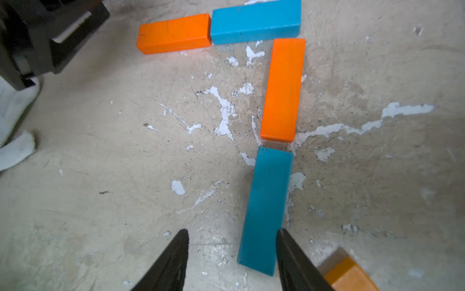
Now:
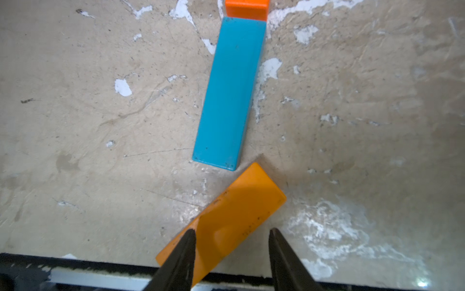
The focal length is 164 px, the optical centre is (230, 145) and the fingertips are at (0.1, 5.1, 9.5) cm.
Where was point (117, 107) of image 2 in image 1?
[173, 203]
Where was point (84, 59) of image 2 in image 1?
[148, 162]
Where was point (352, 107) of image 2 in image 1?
[370, 219]
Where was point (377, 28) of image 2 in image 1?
[385, 152]
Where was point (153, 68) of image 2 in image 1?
[202, 173]
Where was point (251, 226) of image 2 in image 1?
out of view
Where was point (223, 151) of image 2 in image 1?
[263, 258]
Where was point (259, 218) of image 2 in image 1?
out of view
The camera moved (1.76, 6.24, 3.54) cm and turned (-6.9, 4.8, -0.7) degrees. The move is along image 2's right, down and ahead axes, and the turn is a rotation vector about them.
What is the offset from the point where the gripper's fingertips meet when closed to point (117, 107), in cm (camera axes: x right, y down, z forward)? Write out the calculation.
Match in image 1: (173, 203)
Lens distortion: small, but non-square pixels can throw off triangulation
Depth ≈ 13.1 cm
Right of the camera ≈ -9.1 cm
Down from the camera ≈ -2.9 cm
From the fingertips = (right, down, depth) - fingertips = (-9.1, -2.9, 13.1) - (0.1, 5.1, 9.5) = (-9.2, -8.0, 3.6) cm
Between the fingers? no
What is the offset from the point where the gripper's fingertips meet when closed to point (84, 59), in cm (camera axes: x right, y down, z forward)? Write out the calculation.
Match in image 1: (148, 162)
Lens distortion: small, but non-square pixels can throw off triangulation
Depth ≈ 13.7 cm
Right of the camera ≈ -12.3 cm
Down from the camera ≈ -6.7 cm
From the fingertips = (right, down, depth) - fingertips = (-12.3, -6.7, 13.7) - (0.1, 5.1, 9.5) = (-12.4, -11.8, 4.2) cm
Between the fingers? no
